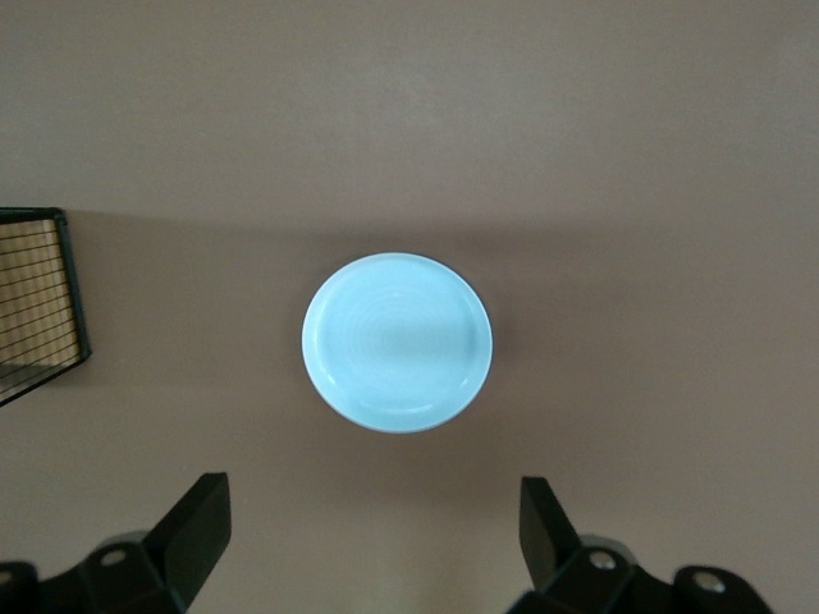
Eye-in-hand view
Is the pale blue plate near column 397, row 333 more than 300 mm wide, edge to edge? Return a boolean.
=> False
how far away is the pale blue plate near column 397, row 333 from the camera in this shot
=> 494 mm.
